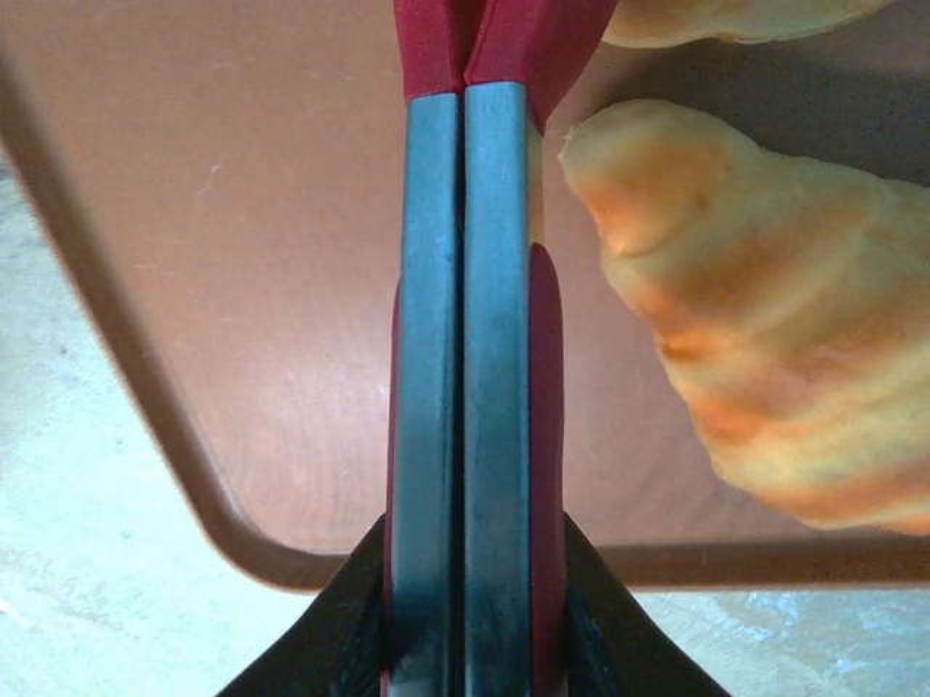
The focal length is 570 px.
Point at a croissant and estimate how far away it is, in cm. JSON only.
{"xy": [756, 334], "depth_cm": 11.0}
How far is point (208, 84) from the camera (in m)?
0.15
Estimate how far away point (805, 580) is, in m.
0.17
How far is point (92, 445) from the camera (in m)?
0.23
